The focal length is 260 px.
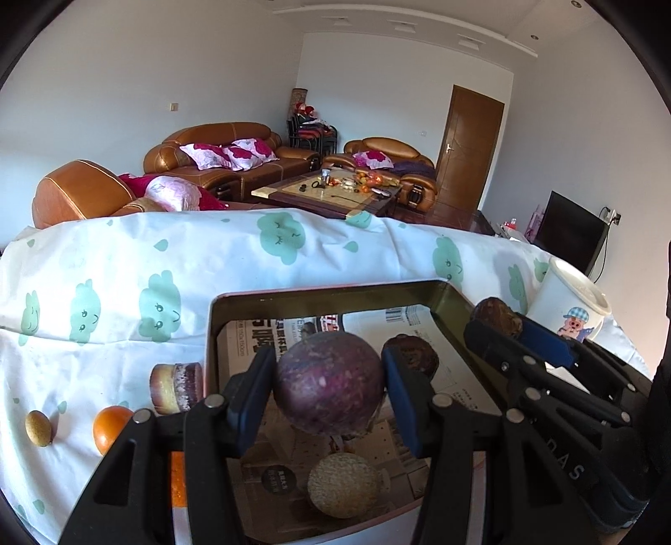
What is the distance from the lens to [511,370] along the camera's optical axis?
0.091m

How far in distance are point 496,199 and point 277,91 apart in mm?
3761

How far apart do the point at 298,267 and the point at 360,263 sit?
0.181 ft

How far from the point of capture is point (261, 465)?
115mm

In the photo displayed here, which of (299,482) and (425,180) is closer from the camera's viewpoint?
(299,482)

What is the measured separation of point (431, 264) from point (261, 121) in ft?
12.773

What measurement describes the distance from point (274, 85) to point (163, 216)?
415.5cm

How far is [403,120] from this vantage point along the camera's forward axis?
3.319 metres

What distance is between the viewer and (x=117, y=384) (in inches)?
5.04

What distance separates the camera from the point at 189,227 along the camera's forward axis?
20.2cm

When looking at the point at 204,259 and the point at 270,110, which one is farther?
the point at 270,110

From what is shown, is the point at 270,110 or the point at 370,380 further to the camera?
the point at 270,110

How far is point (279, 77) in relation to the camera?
2.970 metres

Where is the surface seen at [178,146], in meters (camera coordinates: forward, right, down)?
(1.826, -1.390, -1.307)

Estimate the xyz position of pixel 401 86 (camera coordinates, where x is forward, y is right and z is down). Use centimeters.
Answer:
(301.7, 116.6, -318.1)

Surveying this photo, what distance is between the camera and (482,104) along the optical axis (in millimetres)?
2727

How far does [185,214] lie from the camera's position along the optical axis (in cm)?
21.2

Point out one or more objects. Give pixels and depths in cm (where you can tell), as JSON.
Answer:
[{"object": "short brown-and-cream cylinder", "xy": [175, 388], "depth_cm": 11.7}, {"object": "newspaper-lined metal tray", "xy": [318, 291], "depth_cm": 18.5}, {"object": "tan round fruit", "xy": [344, 486], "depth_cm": 8.9}, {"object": "small tan fruit", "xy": [37, 428]}, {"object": "dark brown fruit", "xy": [413, 352], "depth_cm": 16.7}, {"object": "round purple fruit", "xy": [328, 388], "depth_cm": 9.0}]
